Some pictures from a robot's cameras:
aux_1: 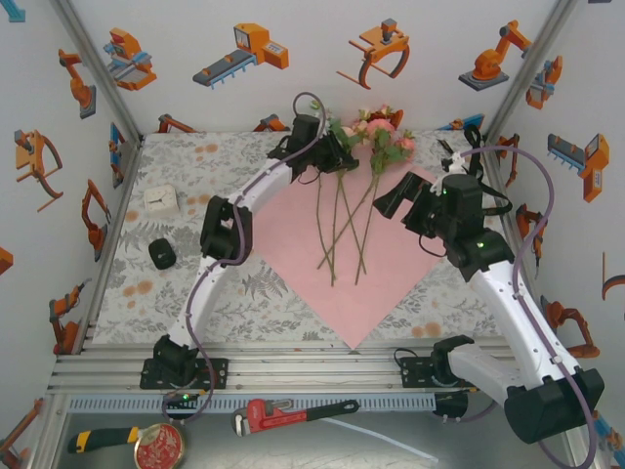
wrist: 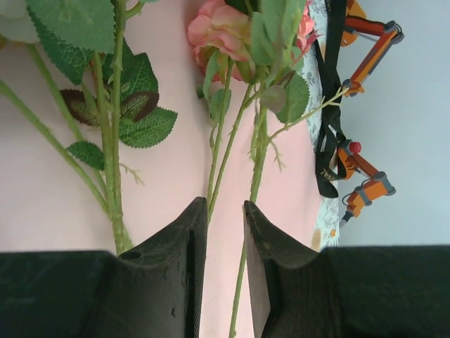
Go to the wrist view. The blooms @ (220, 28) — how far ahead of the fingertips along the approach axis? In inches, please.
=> 5.0
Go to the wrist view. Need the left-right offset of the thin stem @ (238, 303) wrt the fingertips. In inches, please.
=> 0.6 right
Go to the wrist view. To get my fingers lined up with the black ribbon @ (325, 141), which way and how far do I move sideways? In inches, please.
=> 6.8 right
